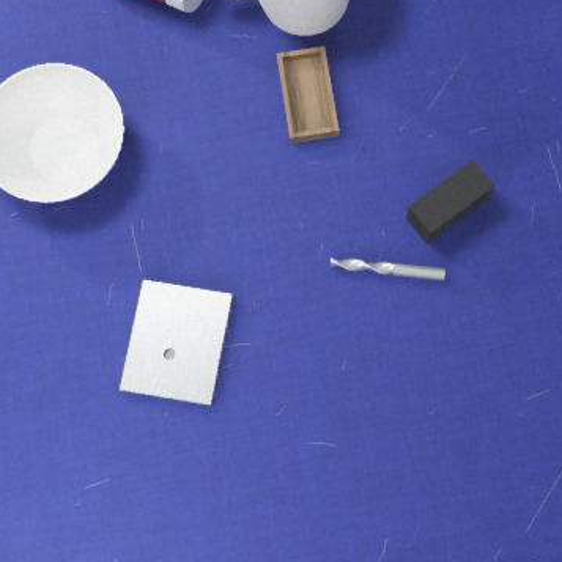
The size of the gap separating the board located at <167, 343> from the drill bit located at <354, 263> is 72 mm.
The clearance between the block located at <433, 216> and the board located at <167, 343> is 136 mm.
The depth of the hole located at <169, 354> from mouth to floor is 7 mm.
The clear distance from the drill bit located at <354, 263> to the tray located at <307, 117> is 92 mm.
